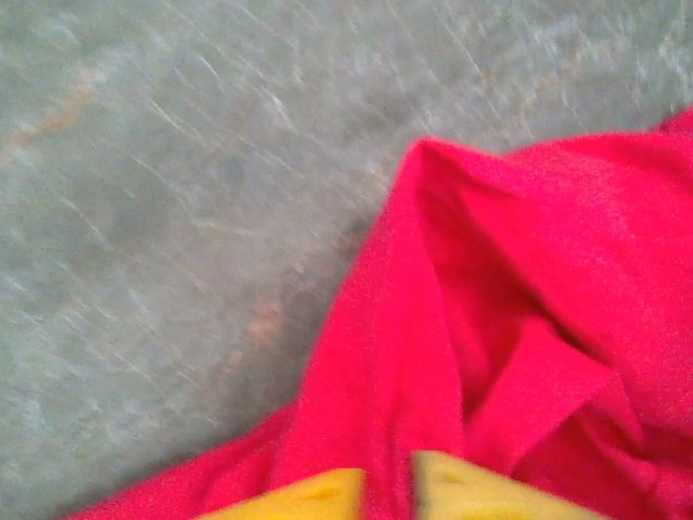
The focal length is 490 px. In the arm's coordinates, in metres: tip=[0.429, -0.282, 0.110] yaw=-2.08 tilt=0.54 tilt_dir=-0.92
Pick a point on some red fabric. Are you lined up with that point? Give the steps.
Red fabric: at (557, 310)
Where the gripper would land: (349, 425)
Error right in the picture ≈ 0.068 m
Error up in the picture ≈ 0.032 m
Picture right, in the arm's axes = (cos(yaw), sin(yaw)) = (cos(-2.08), sin(-2.08)) = (-0.487, -0.873)
Picture up, in the arm's axes = (-sin(yaw), cos(yaw)) = (0.873, -0.487)
Move = error right * picture right + error up * picture up = 0.068 * (-0.487, -0.873) + 0.032 * (0.873, -0.487) = (-0.005, -0.075) m
New position = tip + move = (0.429, -0.282) + (-0.005, -0.075) = (0.424, -0.357) m
Distance to move = sqrt((-0.005)^2 + (-0.075)^2) = 0.075 m
Lined up (within 0.02 m)? 0.075 >= 0.02, so no
